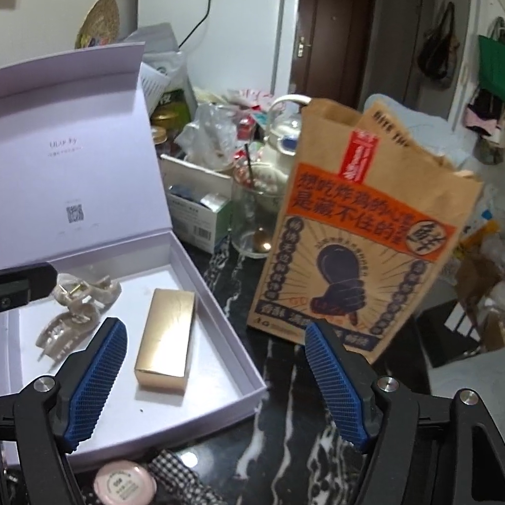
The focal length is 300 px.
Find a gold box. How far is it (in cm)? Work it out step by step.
Position in the image: (163, 356)
Edges: (142, 336), (190, 343)
Size in the image = √((190 - 142)² + (343 - 336)²) = 49 px
Physical size ≈ 4.5 cm
Depth = focal length × physical size / size in the image = 300 × 4.5 / 49 = 27.6 cm
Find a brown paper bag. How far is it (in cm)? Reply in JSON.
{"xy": [374, 213], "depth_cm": 20.7}
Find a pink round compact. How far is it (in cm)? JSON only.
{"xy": [125, 487], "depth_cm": 17.3}
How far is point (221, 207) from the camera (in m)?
0.396
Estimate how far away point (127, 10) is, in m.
0.828
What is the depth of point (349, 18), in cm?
261.3
